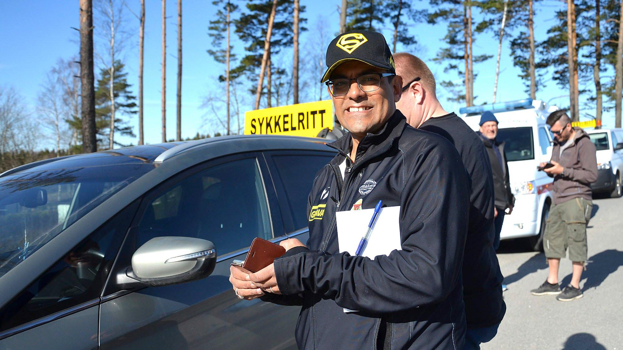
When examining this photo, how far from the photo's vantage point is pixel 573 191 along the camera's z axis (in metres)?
5.53

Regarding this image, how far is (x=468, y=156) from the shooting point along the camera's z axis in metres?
2.24

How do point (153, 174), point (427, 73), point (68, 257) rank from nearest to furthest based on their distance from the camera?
point (68, 257) → point (153, 174) → point (427, 73)

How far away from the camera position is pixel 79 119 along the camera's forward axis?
141 feet

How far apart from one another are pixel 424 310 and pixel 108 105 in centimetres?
4600

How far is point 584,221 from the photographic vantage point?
18.0 ft

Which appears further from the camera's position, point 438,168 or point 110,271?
point 110,271

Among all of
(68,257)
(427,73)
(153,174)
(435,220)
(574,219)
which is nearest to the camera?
(435,220)

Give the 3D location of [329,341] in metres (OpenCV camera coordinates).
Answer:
(0.06, 0.54, 1.53)

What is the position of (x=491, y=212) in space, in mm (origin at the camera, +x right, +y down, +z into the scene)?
(812, 171, 2133)

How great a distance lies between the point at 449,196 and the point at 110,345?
4.44ft

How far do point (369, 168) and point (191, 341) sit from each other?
1.12 metres

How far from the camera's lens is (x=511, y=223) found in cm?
711

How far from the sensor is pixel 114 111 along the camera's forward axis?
135ft

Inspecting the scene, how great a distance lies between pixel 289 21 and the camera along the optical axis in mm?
28156

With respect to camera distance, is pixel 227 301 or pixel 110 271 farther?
pixel 227 301

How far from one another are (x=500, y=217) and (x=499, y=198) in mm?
285

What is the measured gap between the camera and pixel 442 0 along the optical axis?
32.4 metres

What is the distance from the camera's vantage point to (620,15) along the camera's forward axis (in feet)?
93.4

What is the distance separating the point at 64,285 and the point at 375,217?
1193 mm

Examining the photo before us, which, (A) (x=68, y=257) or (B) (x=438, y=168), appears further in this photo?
(A) (x=68, y=257)

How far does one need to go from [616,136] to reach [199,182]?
16863 mm

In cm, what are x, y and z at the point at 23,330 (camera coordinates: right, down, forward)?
(-98, 53, 161)
